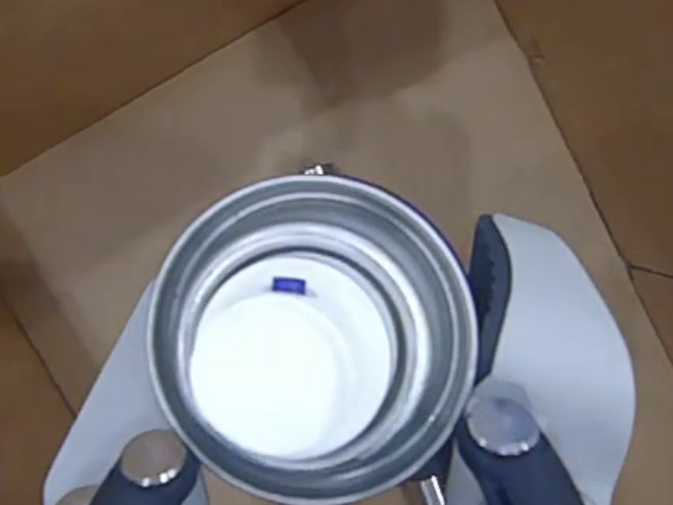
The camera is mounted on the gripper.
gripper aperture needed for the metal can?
0.044 meters

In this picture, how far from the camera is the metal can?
0.094 meters

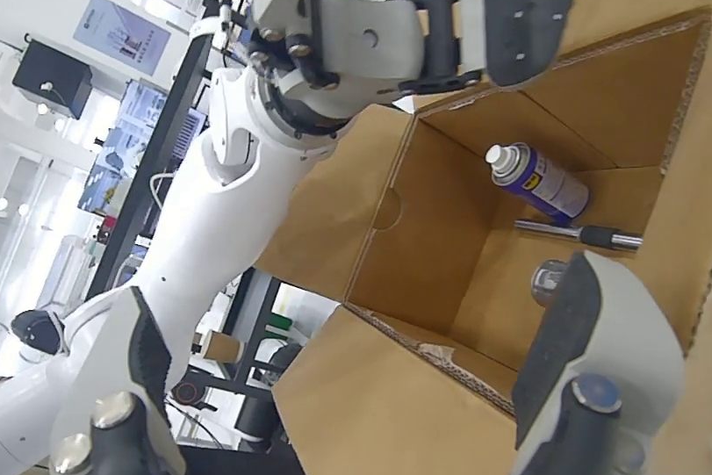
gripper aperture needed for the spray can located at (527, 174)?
0.043 meters

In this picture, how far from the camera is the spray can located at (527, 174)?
0.383 meters

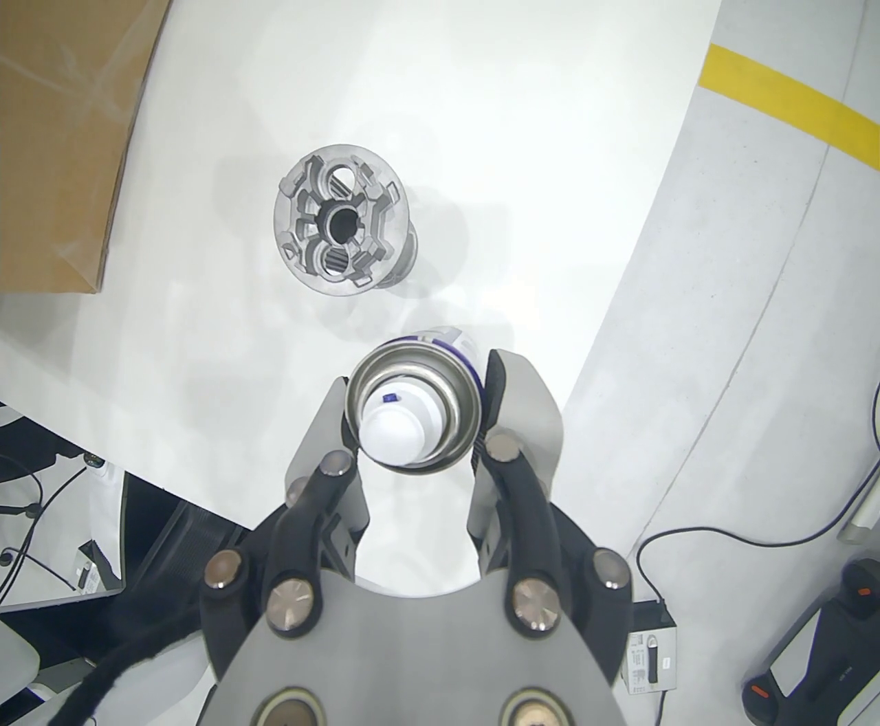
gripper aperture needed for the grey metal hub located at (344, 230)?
0.055 meters

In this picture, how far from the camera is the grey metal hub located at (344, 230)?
0.131 meters

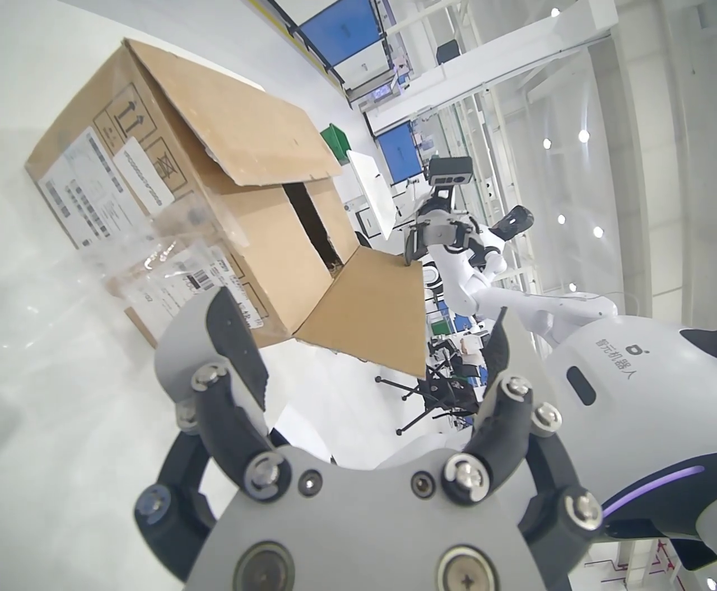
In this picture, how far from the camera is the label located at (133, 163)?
0.183 meters

